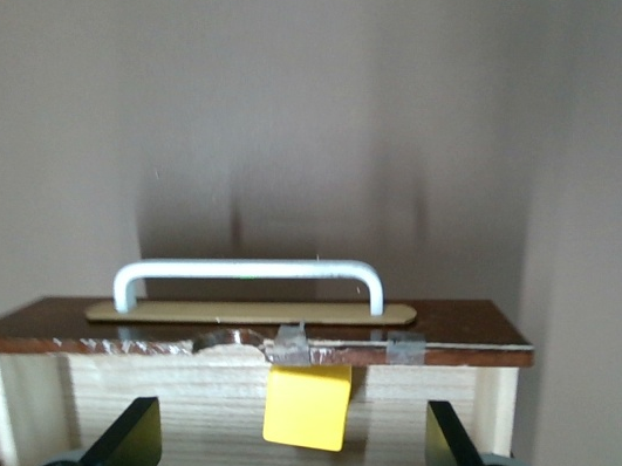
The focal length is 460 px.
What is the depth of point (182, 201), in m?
0.42
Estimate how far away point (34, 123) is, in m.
0.41
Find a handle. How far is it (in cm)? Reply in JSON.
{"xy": [149, 268], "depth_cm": 27.9}
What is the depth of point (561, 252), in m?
0.41
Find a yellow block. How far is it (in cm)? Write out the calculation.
Pixel: (307, 397)
Edges: (265, 401), (347, 409)
Size in pixels = sqrt((347 - 265)^2 + (409 - 401)^2) = 82 px
Actual size ≈ 5.0 cm
Distance from the camera = focal length * actual size / size in pixels = 460 * 5.0 / 82 = 28.0 cm
